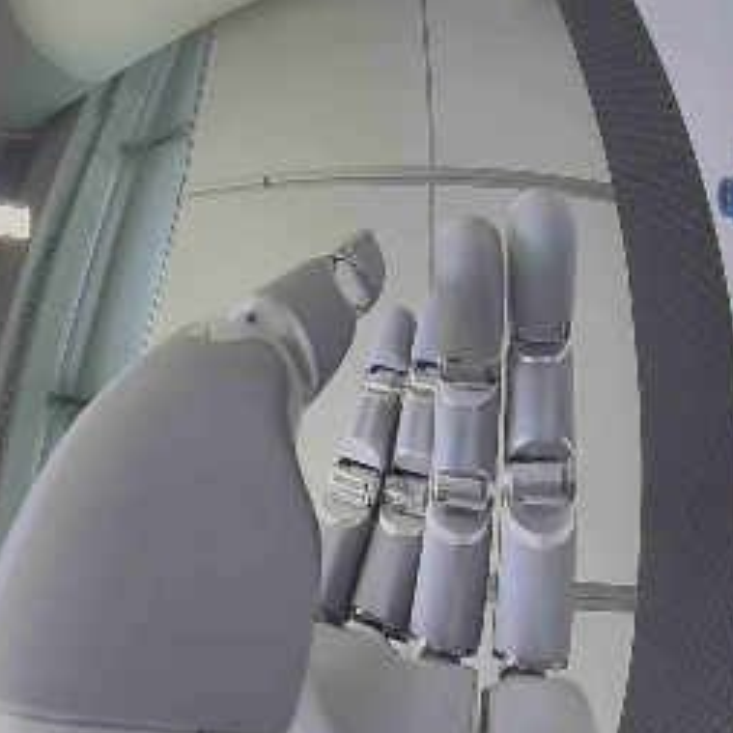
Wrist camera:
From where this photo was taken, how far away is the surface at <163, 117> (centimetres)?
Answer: 169.6
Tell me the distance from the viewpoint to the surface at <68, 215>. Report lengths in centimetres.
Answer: 138.9
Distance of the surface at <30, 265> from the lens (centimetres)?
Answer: 123.4
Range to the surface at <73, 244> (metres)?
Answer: 1.443
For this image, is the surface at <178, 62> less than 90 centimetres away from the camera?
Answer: no
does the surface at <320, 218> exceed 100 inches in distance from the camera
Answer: no
